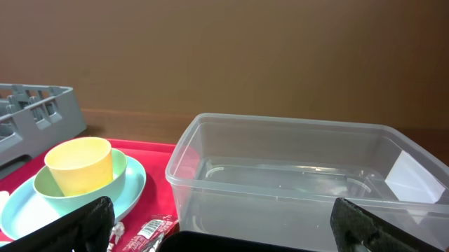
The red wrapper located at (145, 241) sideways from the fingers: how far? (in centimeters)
For the red wrapper located at (145, 241): 8.8 centimeters left.
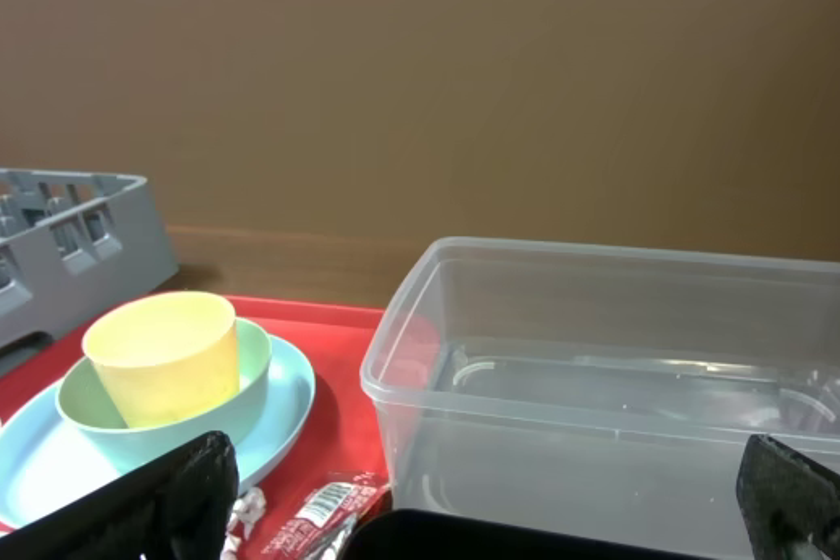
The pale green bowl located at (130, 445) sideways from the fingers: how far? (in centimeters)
For the pale green bowl located at (130, 445): 19.0 centimeters left.
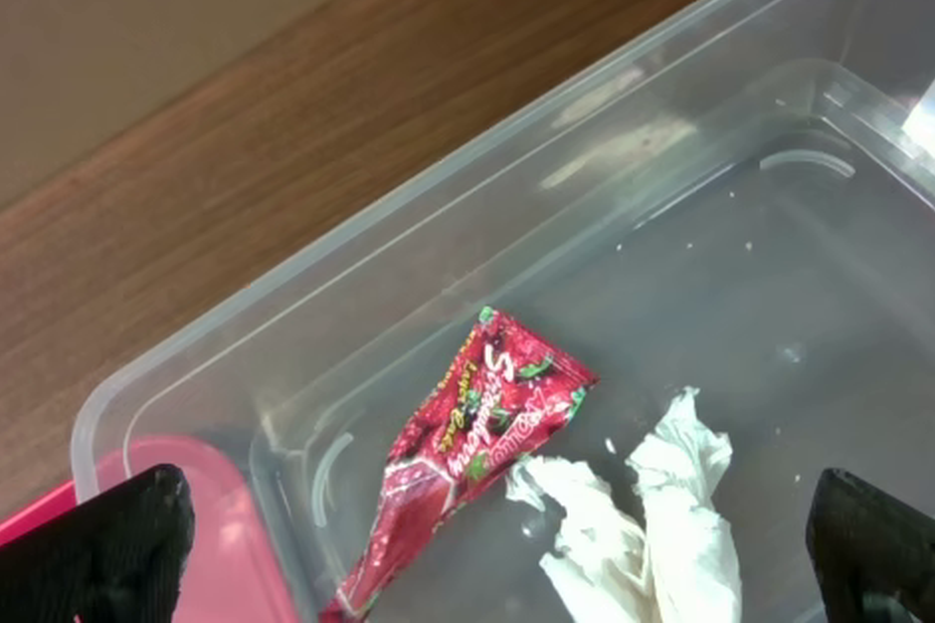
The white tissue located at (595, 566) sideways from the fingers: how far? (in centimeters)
For the white tissue located at (595, 566): 3.2 centimeters right.
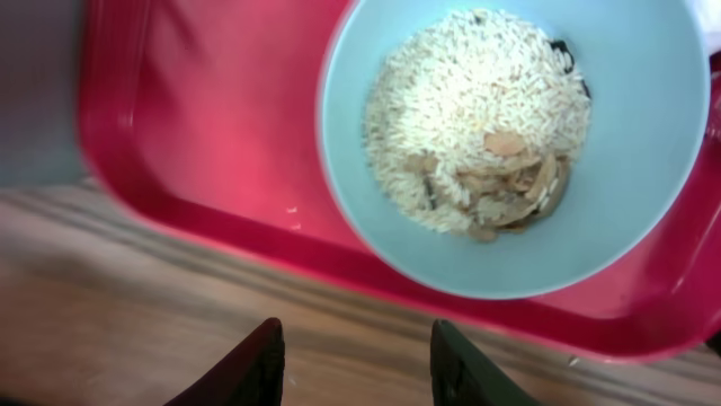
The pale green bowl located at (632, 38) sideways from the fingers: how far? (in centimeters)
For the pale green bowl located at (632, 38): 9.7 centimeters right.
